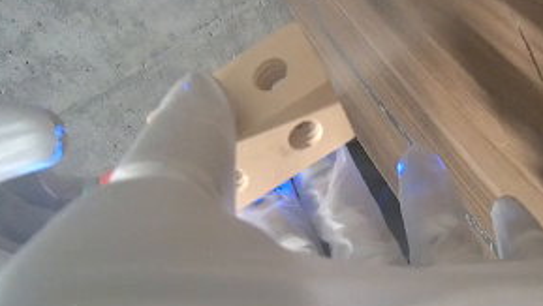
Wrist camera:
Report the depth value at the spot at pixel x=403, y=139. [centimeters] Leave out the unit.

43.0

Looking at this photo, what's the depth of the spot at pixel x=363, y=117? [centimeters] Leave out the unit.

59.4

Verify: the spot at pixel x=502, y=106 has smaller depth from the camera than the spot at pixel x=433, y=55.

Yes

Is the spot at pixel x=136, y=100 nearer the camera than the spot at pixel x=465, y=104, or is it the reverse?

spot at pixel x=465, y=104

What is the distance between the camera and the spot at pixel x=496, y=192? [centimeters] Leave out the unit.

24.8

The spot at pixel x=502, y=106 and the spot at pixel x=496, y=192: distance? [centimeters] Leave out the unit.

7.6

